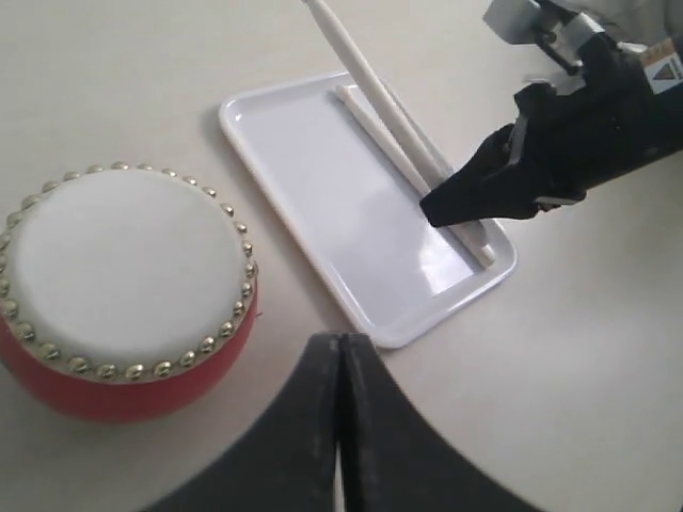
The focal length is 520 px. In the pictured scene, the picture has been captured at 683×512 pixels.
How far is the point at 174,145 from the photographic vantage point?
0.430 meters

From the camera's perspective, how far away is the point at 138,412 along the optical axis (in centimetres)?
26.2

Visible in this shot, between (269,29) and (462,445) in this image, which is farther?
(269,29)

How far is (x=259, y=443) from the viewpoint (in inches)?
2.89

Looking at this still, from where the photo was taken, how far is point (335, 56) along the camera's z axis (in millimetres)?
556

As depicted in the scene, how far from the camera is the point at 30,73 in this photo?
41.8 centimetres

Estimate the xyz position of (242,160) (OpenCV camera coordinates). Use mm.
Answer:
(-82, -61, 445)

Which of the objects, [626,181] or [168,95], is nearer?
[168,95]

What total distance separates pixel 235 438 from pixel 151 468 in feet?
0.167

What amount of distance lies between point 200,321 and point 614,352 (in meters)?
0.393

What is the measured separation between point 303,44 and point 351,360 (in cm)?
50.2

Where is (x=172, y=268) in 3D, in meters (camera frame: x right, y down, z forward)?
(-0.083, 0.018, 0.262)

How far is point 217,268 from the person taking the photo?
27.1 centimetres

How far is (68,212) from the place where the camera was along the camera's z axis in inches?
10.14

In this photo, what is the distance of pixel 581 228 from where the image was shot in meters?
0.551

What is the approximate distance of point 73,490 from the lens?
292 mm

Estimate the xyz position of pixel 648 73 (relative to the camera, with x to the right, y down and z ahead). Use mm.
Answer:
(159, -82, 273)

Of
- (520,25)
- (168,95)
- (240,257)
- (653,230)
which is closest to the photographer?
(240,257)

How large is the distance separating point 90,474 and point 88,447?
14 mm

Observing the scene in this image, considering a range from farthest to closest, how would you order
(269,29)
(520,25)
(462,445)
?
(269,29) → (462,445) → (520,25)

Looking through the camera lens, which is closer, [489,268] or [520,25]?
[520,25]

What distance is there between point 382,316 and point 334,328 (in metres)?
0.042

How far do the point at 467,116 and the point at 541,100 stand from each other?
10.80 inches
